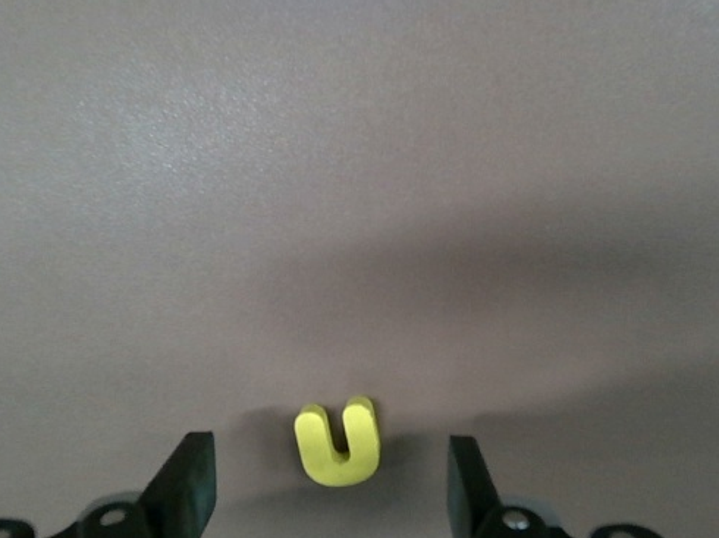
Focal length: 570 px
Prompt: What is the depth value of the spot at pixel (x=716, y=358)?
Response: I'd estimate 0.163 meters.

Prompt: depth from camera for the spot at pixel (x=584, y=198)
Response: It's 0.160 meters away.

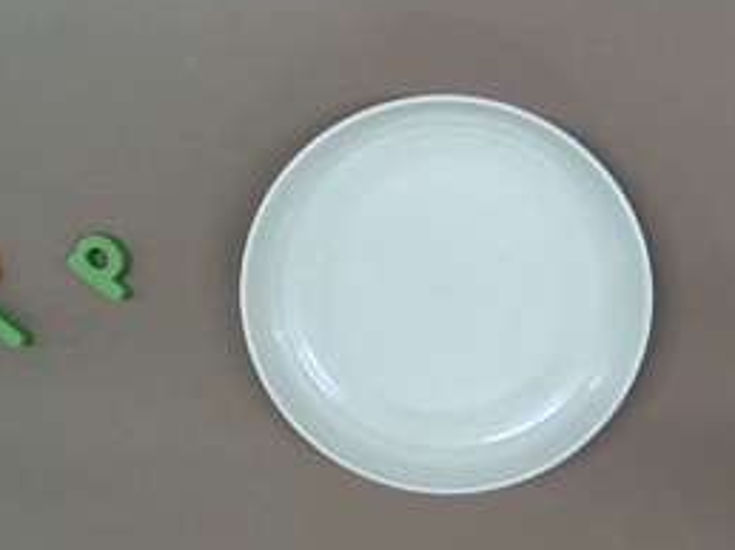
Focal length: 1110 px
Prompt: What is the depth value of the spot at pixel (x=163, y=237)?
Response: I'd estimate 0.571 meters.

Prompt: depth from camera for the spot at pixel (x=554, y=488)
Response: It's 0.570 meters away.

